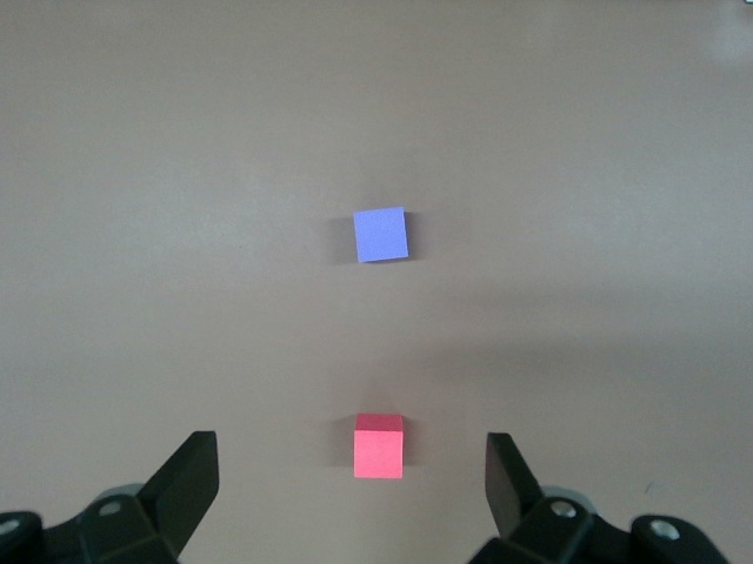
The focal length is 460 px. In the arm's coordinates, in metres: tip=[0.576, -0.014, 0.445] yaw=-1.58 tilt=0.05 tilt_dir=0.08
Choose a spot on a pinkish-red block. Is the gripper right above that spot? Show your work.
Pinkish-red block: pixel (378, 441)
Going straight down, the gripper lands at: (375, 321)
Error right in the picture ≈ 0.002 m
Error up in the picture ≈ -0.146 m
Picture right, in the arm's axes = (cos(yaw), sin(yaw)) = (cos(-1.58), sin(-1.58)) = (-0.009, -1.000)
Picture up, in the arm's axes = (-sin(yaw), cos(yaw)) = (1.000, -0.009)
Move = error right × picture right + error up × picture up = 0.002 × (-0.009, -1.000) + (-0.146) × (1.000, -0.009) = (-0.146, -0.001) m
Target = tip + move = (0.576, -0.014) + (-0.146, -0.001) = (0.430, -0.015) m
Distance to move = √((-0.146)² + (-0.001)²) = 0.146 m
Lined up (within 0.02 m)? 0.146 ≥ 0.02, so no
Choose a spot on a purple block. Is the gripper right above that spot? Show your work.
Purple block: pixel (380, 228)
Going straight down, the gripper lands at: (375, 321)
Error right in the picture ≈ 0.010 m
Error up in the picture ≈ 0.117 m
Picture right, in the arm's axes = (cos(yaw), sin(yaw)) = (cos(-1.58), sin(-1.58)) = (-0.009, -1.000)
Picture up, in the arm's axes = (-sin(yaw), cos(yaw)) = (1.000, -0.009)
Move = error right × picture right + error up × picture up = 0.010 × (-0.009, -1.000) + 0.117 × (1.000, -0.009) = (0.117, -0.011) m
Target = tip + move = (0.576, -0.014) + (0.117, -0.011) = (0.693, -0.025) m
Distance to move = √(0.117² + (-0.011)²) = 0.118 m
Lined up (within 0.02 m)? 0.118 ≥ 0.02, so no
